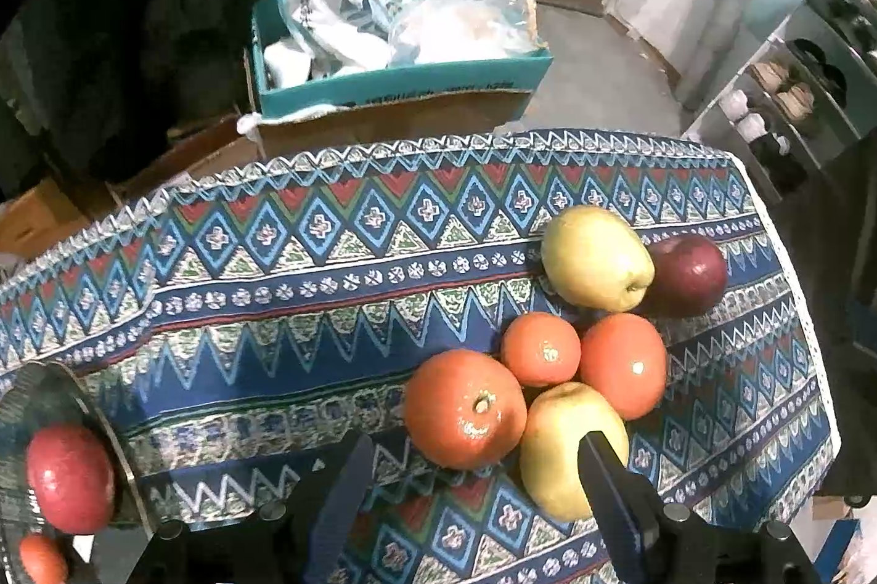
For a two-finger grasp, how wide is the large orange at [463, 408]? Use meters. 0.061 m
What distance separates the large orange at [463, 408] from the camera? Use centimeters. 17.4 cm
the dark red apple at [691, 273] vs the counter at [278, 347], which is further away the dark red apple
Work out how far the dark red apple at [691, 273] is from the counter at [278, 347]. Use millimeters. 274 mm
